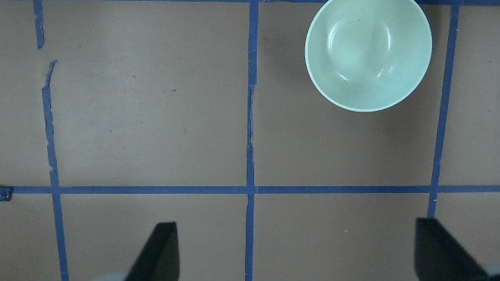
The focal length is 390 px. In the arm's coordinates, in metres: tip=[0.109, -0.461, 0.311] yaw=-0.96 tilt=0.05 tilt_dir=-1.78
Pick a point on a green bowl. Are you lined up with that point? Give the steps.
Green bowl: at (368, 38)
Going straight down, the gripper lands at: (266, 97)
Error right in the picture ~ 0.122 m
Error up in the picture ~ 0.070 m
Picture right, in the arm's axes = (cos(yaw), sin(yaw)) = (cos(-0.96), sin(-0.96)) = (0.574, -0.819)
Picture up, in the arm's axes = (-sin(yaw), cos(yaw)) = (0.819, 0.574)
Move = error right * picture right + error up * picture up = 0.122 * (0.574, -0.819) + 0.070 * (0.819, 0.574) = (0.127, -0.060) m
New position = tip + move = (0.109, -0.461) + (0.127, -0.060) = (0.236, -0.521) m
Distance to move = sqrt(0.127**2 + (-0.060)**2) = 0.140 m
Lined up (within 0.02 m)? 0.140 >= 0.02, so no
